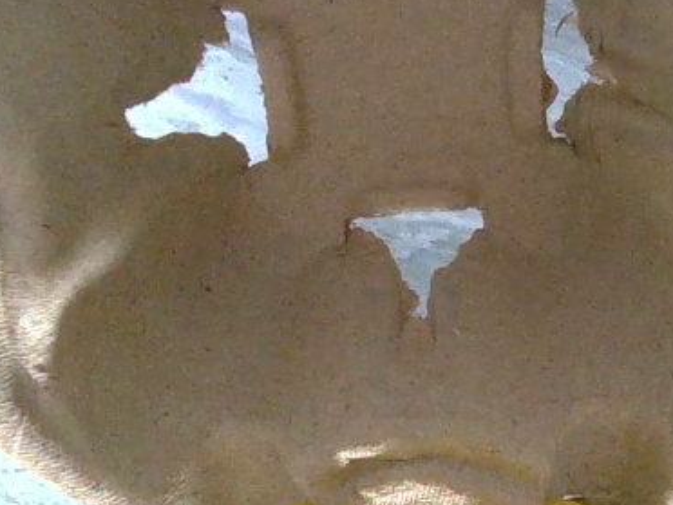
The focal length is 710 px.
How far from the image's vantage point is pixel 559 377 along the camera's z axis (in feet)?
0.290

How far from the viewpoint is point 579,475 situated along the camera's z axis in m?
0.085

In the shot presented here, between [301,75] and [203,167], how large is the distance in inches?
0.74

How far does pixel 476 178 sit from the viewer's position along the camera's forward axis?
10.5 cm

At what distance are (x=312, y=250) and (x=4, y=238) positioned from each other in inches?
1.75

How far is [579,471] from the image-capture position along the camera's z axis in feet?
0.278

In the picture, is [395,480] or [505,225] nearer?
[395,480]

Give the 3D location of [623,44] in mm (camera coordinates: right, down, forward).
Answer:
(35, -26, 84)

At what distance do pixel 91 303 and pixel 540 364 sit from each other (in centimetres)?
5.6

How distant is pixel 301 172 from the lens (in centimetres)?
10.6

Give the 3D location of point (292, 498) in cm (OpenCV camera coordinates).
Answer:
(-0.6, 3.2, 9.3)

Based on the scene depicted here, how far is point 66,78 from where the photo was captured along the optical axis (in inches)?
3.24

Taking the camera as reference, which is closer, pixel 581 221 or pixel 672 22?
pixel 672 22

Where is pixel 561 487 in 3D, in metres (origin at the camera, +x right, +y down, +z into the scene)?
(0.028, 0.030, 0.085)

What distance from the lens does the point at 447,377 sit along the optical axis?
0.091m

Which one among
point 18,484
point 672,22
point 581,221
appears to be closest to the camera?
point 672,22

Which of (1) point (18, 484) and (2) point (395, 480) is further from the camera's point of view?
(1) point (18, 484)

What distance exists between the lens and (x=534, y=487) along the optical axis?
82mm

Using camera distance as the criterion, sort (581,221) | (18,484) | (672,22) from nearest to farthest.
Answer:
(672,22) → (581,221) → (18,484)

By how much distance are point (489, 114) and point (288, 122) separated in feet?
0.095

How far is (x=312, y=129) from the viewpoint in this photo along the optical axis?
0.104m
